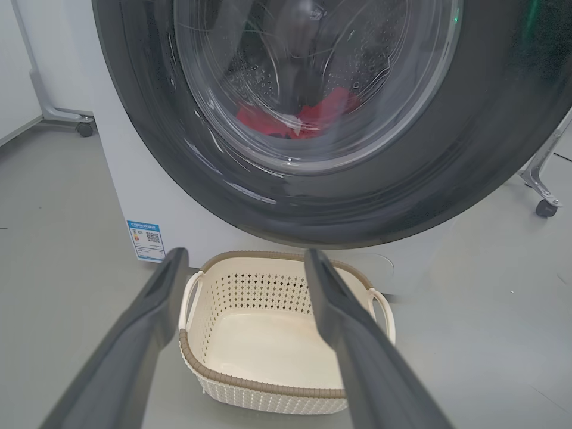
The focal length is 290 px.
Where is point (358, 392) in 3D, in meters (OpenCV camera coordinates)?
(0.015, 0.037, 0.061)

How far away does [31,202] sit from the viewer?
74.6 centimetres

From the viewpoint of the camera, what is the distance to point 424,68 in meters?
0.382

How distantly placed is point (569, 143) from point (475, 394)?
178.5cm

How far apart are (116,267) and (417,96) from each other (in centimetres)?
65.2

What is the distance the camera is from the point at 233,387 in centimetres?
32.9

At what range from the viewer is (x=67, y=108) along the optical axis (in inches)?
42.14

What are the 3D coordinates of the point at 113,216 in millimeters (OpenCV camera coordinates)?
(-472, 5, 747)

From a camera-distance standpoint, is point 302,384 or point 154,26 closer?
point 154,26

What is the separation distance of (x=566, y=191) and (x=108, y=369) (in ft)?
5.278

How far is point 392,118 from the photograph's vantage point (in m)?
0.418

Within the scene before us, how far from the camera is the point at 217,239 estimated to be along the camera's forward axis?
1.820 ft

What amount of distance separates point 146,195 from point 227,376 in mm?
339

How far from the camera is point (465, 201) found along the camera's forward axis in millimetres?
319

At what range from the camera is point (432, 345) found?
581 mm

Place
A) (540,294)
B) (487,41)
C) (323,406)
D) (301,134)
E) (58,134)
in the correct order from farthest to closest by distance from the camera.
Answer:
(58,134) > (540,294) > (301,134) > (323,406) > (487,41)

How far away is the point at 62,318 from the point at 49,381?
0.124 metres

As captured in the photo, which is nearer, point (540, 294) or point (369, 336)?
point (369, 336)

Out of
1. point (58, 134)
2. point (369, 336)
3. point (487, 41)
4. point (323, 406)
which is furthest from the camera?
point (58, 134)

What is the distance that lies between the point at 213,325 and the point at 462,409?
44.5 cm

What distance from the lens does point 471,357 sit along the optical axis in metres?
0.575

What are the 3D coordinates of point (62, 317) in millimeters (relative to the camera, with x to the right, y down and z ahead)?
(-433, 199, 502)
